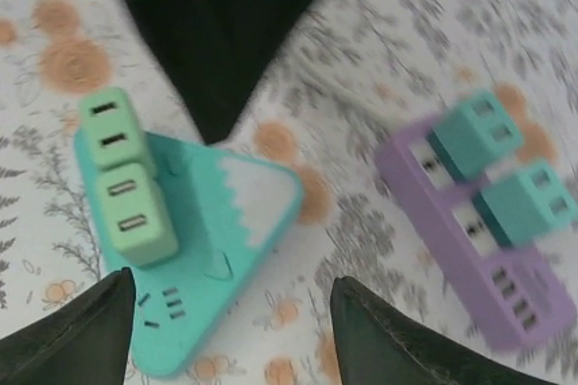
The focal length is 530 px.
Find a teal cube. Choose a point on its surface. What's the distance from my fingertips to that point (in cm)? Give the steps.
Where the fingertips would meet: at (232, 286), depth ≈ 14.9 cm
Teal cube: at (527, 206), depth ≈ 29.7 cm
Forward = object depth − fingertip depth = 29.7 − 14.9 = 14.8 cm
Right of the fingertips ≈ 16.5 cm
Down from the fingertips ≈ -2.6 cm
Straight-line distance = √(forward² + right² + down²) = √(14.8² + 16.5² + (-2.6)²) = 22.3 cm
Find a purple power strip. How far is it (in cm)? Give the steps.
Pixel: (509, 288)
Opposite edges: (405, 126), (543, 342)
Size in pixels = √((543 − 405)² + (342 − 126)²) = 256 px
Physical size ≈ 15.7 cm
Distance from the camera = focal length × physical size / size in pixels = 530 × 15.7 / 256 = 32.5 cm
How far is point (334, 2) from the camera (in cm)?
41.8
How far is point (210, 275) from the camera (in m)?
0.280
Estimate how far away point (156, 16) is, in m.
0.173
